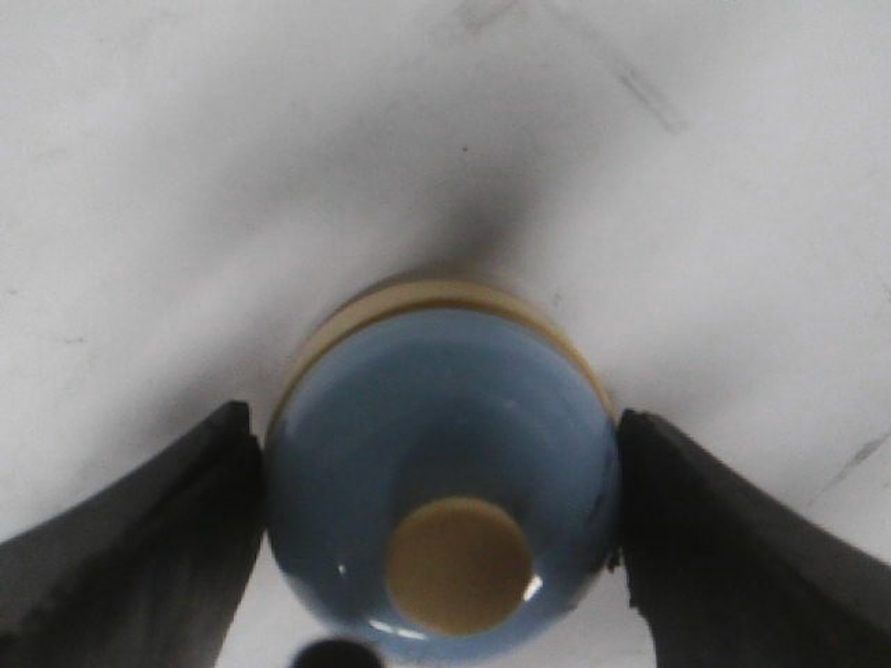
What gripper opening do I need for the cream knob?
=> 0.8 inches
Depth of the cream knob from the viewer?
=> 3.7 inches
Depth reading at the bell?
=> 3.8 inches
